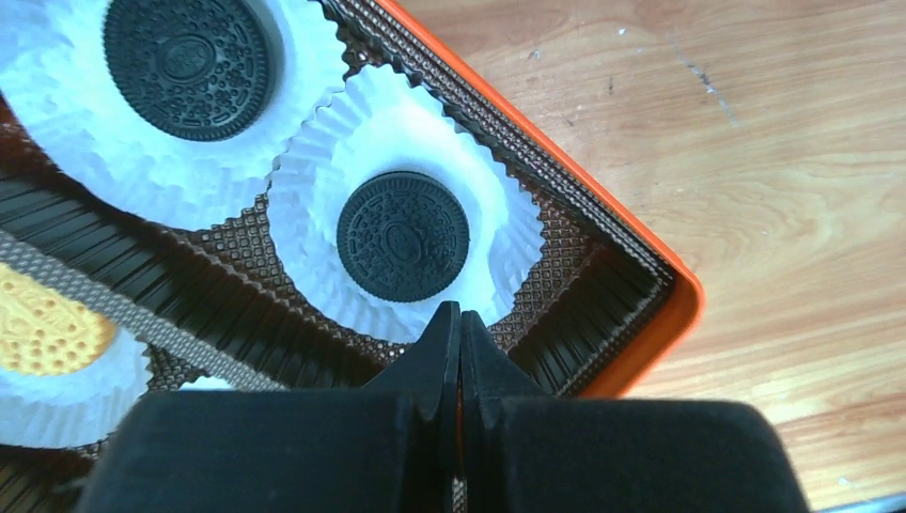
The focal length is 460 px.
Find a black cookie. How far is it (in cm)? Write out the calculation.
Position in the image: (403, 236)
Opposite edges: (337, 236), (468, 236)
Apparent size = 468 − 337 = 131 px
Real size ≈ 4.5 cm
Distance = focal length × real size / apparent size = 460 × 4.5 / 131 = 15.8 cm
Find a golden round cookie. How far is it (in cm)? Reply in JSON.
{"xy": [43, 326], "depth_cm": 15.5}
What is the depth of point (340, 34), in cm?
14.2
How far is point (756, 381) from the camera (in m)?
0.214
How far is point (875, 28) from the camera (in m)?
0.162
